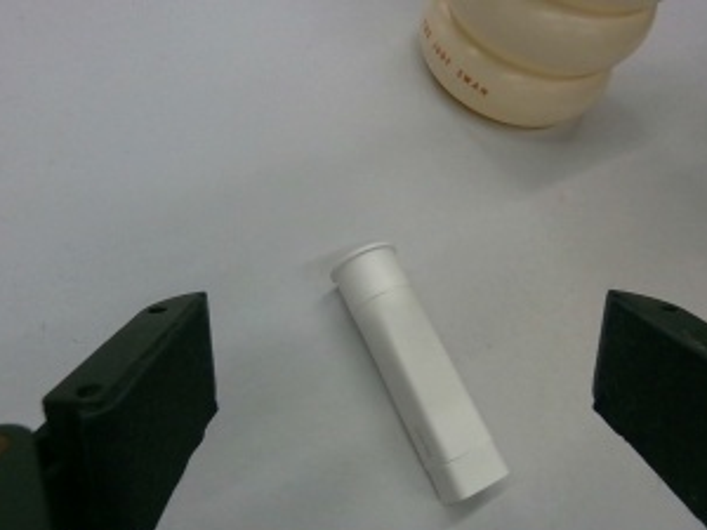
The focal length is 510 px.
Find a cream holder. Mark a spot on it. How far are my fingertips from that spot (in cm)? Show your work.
Where the fingertips would meet: pixel (411, 312), depth ≈ 11.2 cm
Cream holder: pixel (524, 74), depth ≈ 23.2 cm
Ahead = object depth - fingertip depth = 23.2 - 11.2 = 12.0 cm
Right of the fingertips ≈ 6.3 cm
Down from the fingertips ≈ -10.1 cm
Total distance = √(ahead² + right² + down²) = √(12.0² + 6.3² + (-10.1)²) = 16.9 cm
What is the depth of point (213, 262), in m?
0.195
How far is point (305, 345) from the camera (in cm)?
18.6
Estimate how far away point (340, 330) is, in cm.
19.2
